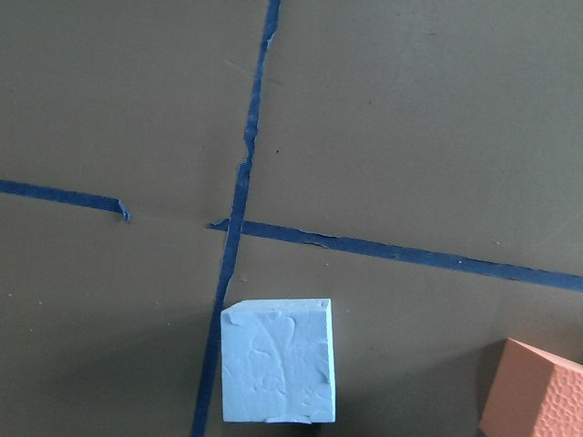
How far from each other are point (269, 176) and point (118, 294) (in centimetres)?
13.8

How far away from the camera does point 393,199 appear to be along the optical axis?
0.29m

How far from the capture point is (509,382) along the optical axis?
0.824 feet

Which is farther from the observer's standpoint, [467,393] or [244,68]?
[244,68]

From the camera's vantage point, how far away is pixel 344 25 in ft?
0.98

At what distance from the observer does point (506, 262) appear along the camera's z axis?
0.28 m

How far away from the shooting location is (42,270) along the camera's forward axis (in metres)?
0.31

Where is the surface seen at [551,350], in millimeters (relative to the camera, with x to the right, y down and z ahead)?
(166, 85, 269)

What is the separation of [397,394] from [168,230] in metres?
0.19

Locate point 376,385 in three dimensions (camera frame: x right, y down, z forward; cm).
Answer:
(5.6, 11.2, 28.0)

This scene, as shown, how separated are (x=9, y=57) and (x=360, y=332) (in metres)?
0.34

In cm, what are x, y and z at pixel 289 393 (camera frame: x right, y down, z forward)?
(-0.2, 9.7, 23.0)

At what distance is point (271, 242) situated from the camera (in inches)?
11.59

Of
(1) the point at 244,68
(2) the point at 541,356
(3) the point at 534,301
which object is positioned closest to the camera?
(2) the point at 541,356

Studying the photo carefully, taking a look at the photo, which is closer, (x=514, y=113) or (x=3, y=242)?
(x=514, y=113)

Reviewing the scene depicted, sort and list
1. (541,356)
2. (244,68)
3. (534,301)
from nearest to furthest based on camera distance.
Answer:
(541,356), (534,301), (244,68)

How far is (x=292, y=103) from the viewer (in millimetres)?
300

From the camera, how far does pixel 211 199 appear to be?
0.30 metres

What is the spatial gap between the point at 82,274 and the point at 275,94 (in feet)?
0.63

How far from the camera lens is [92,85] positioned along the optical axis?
0.32 meters

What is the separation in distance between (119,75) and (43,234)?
13.2cm

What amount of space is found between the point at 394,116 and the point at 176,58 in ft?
0.54

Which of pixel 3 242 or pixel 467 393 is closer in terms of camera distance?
pixel 467 393
